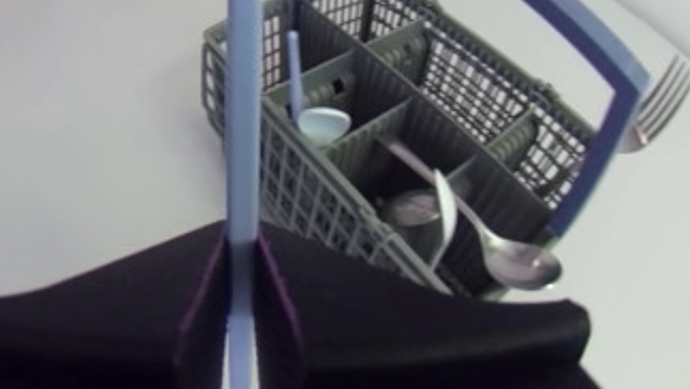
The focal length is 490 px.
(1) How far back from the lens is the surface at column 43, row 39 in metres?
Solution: 0.420
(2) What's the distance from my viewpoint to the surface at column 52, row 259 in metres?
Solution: 0.299
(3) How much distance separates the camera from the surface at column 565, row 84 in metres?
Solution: 0.471
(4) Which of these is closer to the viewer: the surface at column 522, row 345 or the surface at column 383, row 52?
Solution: surface at column 522, row 345
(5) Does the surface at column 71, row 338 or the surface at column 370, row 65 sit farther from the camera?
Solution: surface at column 370, row 65
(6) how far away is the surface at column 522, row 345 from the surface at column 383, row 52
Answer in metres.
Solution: 0.281
